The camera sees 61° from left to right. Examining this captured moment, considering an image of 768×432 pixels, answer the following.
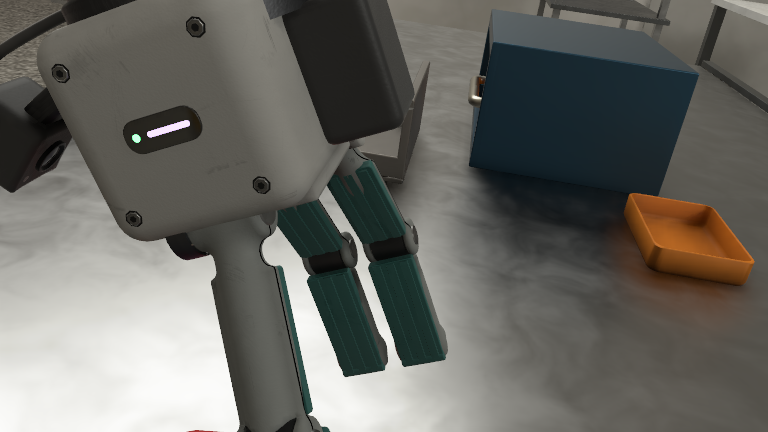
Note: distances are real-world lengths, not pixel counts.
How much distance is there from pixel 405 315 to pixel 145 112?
0.142m

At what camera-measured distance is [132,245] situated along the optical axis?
52.6cm

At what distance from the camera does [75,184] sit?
61.1cm

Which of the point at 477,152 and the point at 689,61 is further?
the point at 689,61

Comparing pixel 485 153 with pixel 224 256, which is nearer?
pixel 224 256

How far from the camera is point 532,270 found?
0.573m

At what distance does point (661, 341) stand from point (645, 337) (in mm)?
12

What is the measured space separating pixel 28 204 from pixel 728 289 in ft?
2.046

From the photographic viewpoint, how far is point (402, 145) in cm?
69.1

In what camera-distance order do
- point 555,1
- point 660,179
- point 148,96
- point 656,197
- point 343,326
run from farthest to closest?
point 555,1, point 660,179, point 656,197, point 343,326, point 148,96

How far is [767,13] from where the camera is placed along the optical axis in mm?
3360

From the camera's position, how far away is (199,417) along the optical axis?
14.51 inches

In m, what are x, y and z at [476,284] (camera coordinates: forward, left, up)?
(0.539, -0.077, -0.057)

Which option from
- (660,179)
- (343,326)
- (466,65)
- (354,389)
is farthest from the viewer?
(466,65)

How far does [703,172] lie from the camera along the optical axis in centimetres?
88.0

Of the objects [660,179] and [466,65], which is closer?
[660,179]

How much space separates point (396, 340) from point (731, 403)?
30.1 cm

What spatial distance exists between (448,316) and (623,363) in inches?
5.07

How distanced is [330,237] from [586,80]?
0.558 metres

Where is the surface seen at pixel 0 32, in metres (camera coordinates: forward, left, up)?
(4.414, 2.597, 1.243)

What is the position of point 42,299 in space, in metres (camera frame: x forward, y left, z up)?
(0.448, 0.235, -0.057)

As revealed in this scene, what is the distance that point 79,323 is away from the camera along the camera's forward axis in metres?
0.430

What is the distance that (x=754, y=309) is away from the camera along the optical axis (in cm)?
56.0
